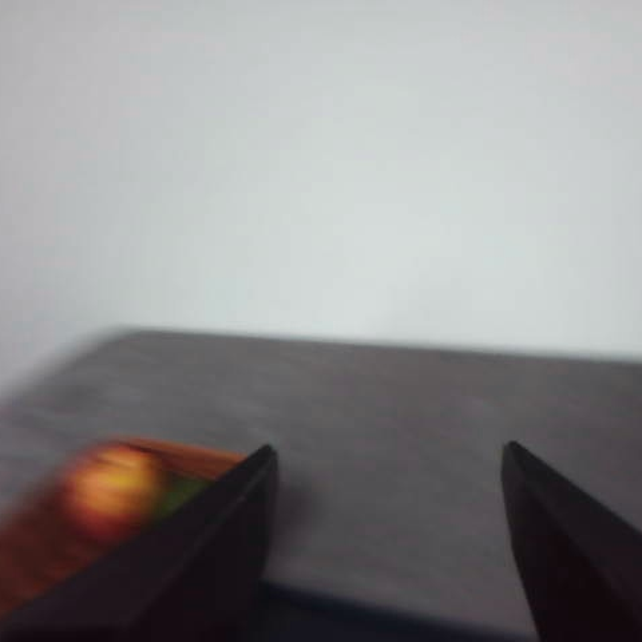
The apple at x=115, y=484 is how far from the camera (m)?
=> roughly 0.481 m
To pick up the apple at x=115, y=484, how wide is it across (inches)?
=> roughly 3.1 in
